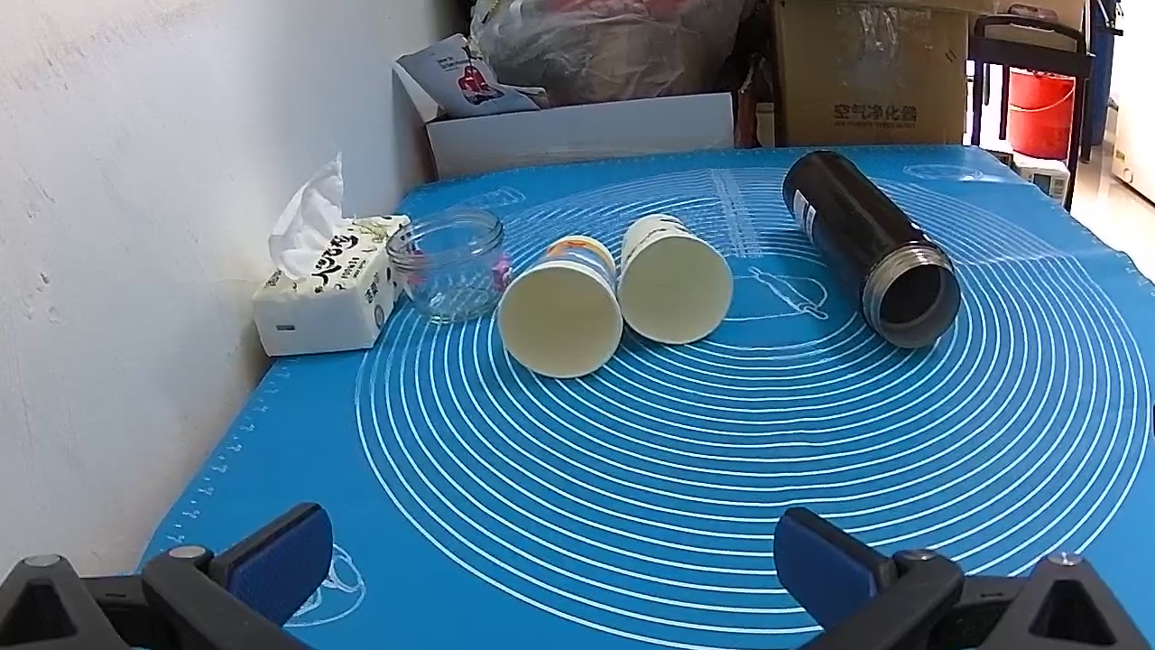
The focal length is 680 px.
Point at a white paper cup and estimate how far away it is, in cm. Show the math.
Position in the image: (559, 318)
Opposite edges: (518, 361), (615, 267)
Apparent span = √((615 − 518)² + (361 − 267)²) = 135 px
Actual span ≈ 7.7 cm
Distance = focal length × actual span / apparent span = 680 × 7.7 / 135 = 38.8 cm
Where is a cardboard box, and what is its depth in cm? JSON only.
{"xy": [864, 73], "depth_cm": 68.2}
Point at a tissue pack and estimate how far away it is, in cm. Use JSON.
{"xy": [333, 310], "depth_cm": 43.0}
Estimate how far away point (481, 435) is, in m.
0.35
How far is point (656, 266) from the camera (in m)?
0.38
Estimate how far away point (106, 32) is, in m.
0.30
